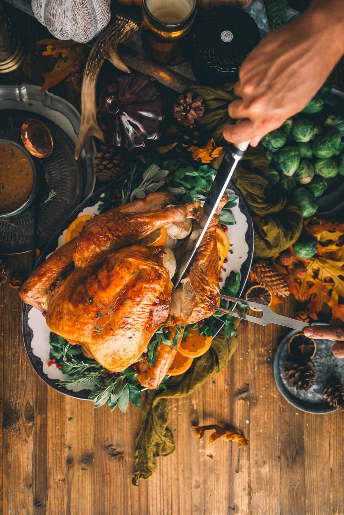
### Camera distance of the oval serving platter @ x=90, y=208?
76.9cm.

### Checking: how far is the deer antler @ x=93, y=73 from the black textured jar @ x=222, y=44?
22.2cm.

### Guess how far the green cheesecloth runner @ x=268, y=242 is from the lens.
79.0cm.

